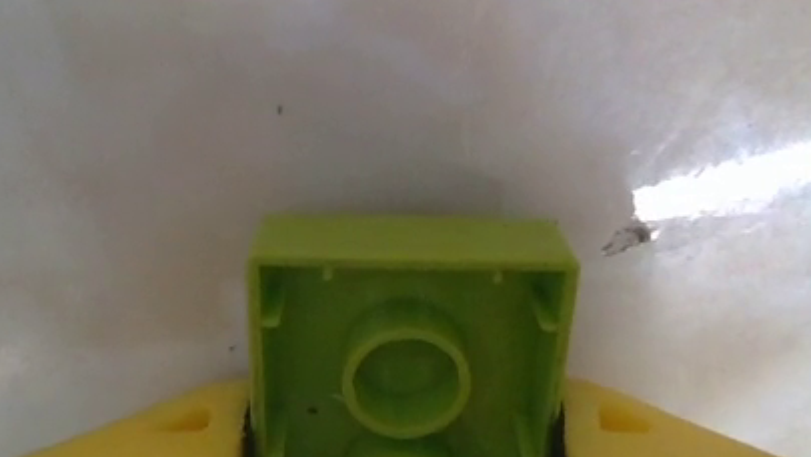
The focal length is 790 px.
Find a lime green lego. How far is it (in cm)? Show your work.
Location: (411, 335)
Endpoints: (253, 413), (555, 413)
Span in pixels = 555 - 253 = 302 px
Physical span: about 3.0 cm
Depth = focal length * physical span / span in pixels = 790 * 3.0 / 302 = 7.8 cm
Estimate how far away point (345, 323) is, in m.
0.077
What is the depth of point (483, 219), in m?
0.088
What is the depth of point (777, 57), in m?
0.083
